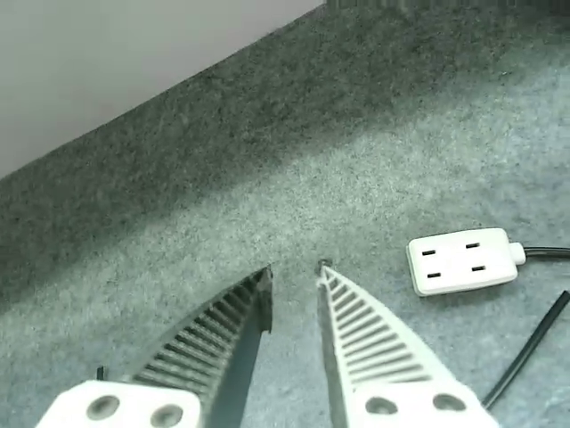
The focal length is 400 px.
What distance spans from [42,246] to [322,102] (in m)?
0.243

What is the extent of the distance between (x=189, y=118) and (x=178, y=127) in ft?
0.036

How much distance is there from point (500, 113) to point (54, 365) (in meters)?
0.339

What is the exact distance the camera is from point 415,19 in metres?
0.269

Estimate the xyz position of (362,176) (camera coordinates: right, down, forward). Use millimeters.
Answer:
(49, -24, 253)

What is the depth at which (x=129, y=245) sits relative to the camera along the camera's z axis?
29.3 cm

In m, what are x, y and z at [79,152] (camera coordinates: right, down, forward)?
(-0.168, -0.051, 0.330)

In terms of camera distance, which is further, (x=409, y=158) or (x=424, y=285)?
(x=409, y=158)

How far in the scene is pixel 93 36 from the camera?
257mm

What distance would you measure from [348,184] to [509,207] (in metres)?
0.091

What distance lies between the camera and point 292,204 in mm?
262

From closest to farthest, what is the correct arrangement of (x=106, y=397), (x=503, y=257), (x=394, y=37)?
(x=106, y=397) < (x=503, y=257) < (x=394, y=37)

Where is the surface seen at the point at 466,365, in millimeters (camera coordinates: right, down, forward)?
(94, 79, 210)

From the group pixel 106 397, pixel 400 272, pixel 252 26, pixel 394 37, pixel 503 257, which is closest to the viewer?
pixel 106 397

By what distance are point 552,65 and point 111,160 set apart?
0.308m

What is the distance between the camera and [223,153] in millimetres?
288

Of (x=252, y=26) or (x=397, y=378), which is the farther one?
(x=252, y=26)

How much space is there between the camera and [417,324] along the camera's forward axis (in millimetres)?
222

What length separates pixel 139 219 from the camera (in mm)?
295

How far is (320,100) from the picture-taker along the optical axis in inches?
10.84

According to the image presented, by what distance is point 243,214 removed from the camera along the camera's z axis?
0.271 metres

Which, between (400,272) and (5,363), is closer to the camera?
(400,272)

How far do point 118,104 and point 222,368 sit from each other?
284 mm
